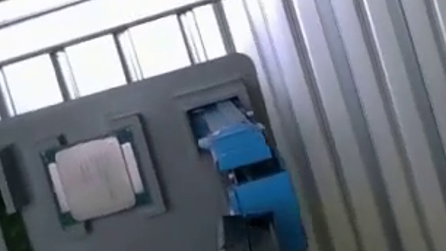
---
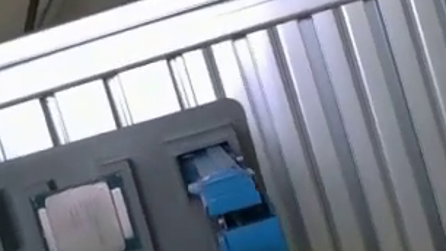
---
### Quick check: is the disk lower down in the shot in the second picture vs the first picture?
yes

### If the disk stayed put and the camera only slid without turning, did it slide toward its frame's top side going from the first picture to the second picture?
yes

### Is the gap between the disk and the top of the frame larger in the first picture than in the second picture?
no

